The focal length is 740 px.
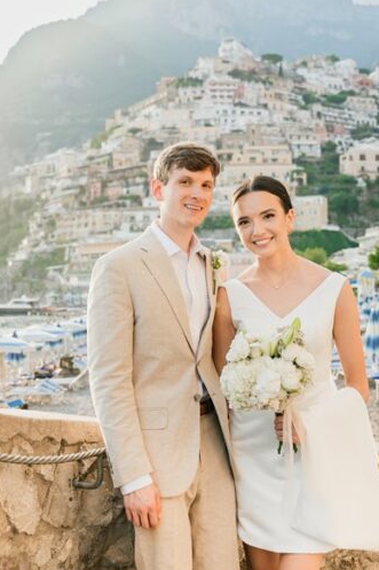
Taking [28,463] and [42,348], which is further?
[42,348]

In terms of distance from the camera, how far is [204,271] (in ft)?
7.47

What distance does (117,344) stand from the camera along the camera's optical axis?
2037 mm

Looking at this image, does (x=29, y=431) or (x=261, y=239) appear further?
(x=261, y=239)

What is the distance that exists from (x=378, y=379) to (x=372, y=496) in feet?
61.7

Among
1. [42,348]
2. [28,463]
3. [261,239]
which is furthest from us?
[42,348]

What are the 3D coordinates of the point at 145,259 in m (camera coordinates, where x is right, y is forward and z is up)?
(-0.13, 2.12, 0.07)

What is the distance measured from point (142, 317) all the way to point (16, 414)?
44 centimetres

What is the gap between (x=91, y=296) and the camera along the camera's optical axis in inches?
81.6

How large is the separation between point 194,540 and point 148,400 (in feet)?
1.49

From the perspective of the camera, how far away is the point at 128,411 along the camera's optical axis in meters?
2.02

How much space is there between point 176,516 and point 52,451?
403 mm

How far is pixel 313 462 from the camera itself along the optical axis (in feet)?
7.12

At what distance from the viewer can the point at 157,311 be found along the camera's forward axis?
2.10m

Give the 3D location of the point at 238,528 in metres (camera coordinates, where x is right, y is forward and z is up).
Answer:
(0.15, 2.22, -0.73)

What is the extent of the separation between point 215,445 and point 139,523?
13.5 inches

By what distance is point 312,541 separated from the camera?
84.5 inches

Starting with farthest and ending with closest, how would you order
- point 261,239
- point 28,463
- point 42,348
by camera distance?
point 42,348
point 261,239
point 28,463

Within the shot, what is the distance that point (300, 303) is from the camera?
7.76 ft

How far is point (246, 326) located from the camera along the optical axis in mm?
2288

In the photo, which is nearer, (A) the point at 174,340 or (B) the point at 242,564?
(A) the point at 174,340

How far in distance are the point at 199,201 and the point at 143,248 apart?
0.77 feet

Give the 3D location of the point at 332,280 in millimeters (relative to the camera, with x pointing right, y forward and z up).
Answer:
(466, 2408, 13)
